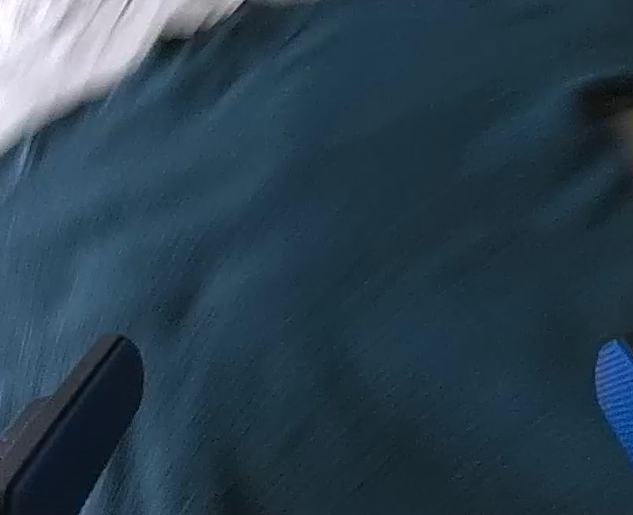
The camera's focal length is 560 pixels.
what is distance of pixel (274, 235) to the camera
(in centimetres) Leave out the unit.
29.5

